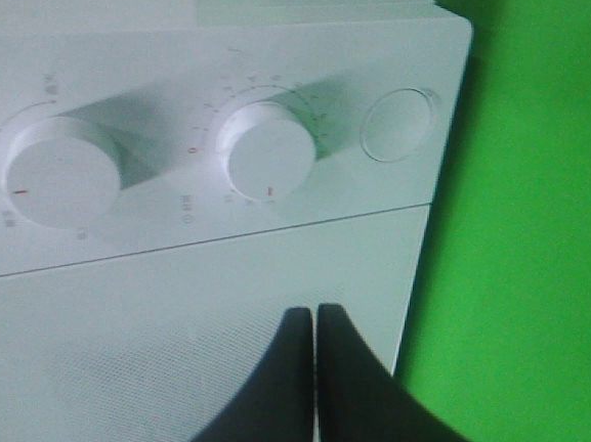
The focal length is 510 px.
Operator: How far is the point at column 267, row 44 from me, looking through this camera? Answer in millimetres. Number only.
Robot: 189
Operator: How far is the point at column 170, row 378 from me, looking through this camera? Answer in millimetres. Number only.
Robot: 269
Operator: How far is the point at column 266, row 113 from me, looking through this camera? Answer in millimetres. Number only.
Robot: 193
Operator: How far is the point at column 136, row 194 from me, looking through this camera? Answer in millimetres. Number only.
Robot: 207
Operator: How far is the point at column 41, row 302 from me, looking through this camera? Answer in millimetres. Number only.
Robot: 222
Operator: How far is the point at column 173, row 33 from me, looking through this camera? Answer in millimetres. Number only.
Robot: 178
